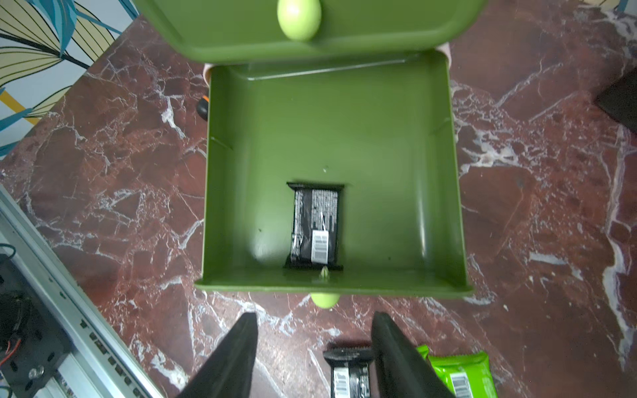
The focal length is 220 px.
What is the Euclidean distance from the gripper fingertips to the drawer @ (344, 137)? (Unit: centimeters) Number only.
16.6

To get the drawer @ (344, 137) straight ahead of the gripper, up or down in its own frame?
up

